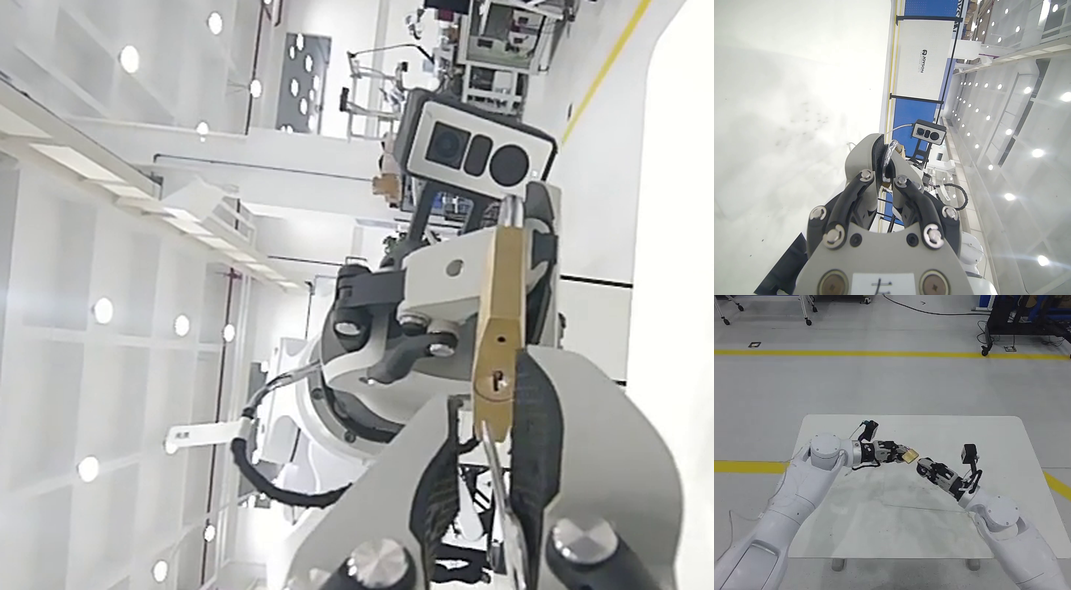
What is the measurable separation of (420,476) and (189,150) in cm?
540.3

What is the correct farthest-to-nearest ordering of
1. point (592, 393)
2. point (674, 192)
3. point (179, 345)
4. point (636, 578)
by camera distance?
point (179, 345), point (674, 192), point (592, 393), point (636, 578)

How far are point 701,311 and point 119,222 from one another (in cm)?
561.8

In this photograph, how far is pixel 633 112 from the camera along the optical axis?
3146 millimetres

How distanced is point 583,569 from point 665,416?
471 millimetres

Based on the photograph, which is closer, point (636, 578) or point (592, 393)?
point (636, 578)

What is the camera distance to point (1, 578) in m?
4.266

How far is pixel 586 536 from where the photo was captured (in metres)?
0.079

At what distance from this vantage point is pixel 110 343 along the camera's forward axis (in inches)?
217.65

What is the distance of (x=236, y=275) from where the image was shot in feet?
23.781

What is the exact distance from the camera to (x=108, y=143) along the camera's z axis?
4920 mm

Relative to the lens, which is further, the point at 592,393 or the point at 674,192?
the point at 674,192

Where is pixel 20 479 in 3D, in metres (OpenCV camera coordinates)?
(-2.300, 1.245, 4.468)

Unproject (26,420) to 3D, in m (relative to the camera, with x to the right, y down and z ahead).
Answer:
(-2.250, 0.852, 4.536)

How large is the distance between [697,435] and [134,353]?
5.877 metres

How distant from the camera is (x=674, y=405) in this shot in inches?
18.49

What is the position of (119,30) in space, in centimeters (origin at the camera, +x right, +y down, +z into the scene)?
(-172.1, -197.0, 521.0)

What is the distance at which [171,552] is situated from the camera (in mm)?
6379

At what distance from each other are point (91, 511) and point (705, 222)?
5.644 metres

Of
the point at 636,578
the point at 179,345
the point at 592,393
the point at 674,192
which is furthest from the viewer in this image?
the point at 179,345

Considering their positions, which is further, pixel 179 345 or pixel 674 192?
pixel 179 345

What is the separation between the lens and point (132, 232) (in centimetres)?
582.1

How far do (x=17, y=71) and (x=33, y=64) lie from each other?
0.471ft
